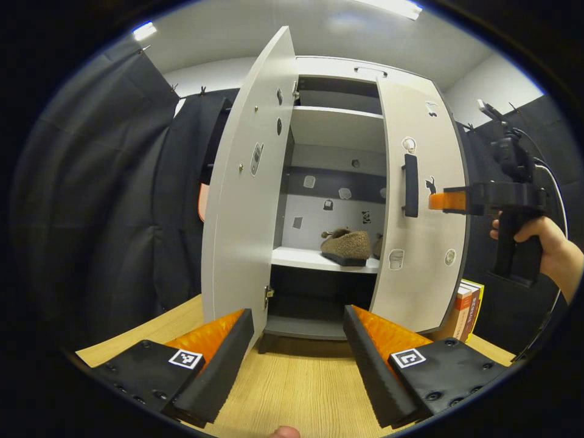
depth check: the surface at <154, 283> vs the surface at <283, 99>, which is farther the surface at <154, 283>
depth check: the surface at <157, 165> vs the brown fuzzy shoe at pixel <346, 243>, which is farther the surface at <157, 165>
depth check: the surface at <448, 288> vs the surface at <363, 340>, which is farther the surface at <448, 288>
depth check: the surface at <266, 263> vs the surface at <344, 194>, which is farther the surface at <344, 194>
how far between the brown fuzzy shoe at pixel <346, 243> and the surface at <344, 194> 32.9 cm
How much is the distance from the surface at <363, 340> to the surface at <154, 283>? 109.9 cm
